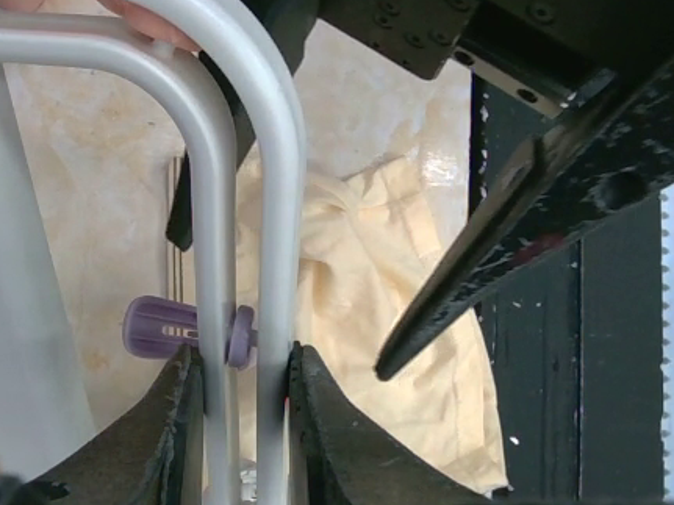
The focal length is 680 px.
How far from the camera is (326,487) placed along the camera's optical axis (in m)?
0.09

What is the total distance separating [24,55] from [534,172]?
104 millimetres

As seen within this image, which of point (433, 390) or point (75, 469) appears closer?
point (75, 469)

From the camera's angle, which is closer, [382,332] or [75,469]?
[75,469]

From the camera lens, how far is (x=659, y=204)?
438mm

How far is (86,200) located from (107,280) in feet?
0.15

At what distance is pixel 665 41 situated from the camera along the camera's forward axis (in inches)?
5.16

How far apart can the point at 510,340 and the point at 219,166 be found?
32.4 centimetres

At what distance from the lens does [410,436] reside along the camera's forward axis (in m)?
0.38

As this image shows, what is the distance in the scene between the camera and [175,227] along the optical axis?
17.7 centimetres

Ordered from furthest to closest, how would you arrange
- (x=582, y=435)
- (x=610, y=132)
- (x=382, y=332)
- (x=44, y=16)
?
(x=582, y=435), (x=382, y=332), (x=610, y=132), (x=44, y=16)

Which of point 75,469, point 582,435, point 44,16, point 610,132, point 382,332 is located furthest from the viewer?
point 582,435

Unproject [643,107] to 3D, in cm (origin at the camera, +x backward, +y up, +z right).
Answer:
(-12.3, 2.5, 5.1)

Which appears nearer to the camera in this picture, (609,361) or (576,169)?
(576,169)

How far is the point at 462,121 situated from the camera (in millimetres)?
416

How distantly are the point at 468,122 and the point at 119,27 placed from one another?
333 millimetres

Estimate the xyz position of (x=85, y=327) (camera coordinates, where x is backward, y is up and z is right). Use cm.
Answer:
(-34.4, -4.0, -13.4)

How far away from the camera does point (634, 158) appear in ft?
0.43

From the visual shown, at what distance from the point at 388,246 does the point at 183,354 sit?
0.857 ft

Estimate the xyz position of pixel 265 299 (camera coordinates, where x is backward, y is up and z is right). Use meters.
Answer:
(-0.123, -0.009, -0.014)

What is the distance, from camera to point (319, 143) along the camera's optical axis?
391mm

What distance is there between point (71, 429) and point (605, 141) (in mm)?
129

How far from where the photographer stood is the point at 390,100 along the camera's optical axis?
40.6 cm
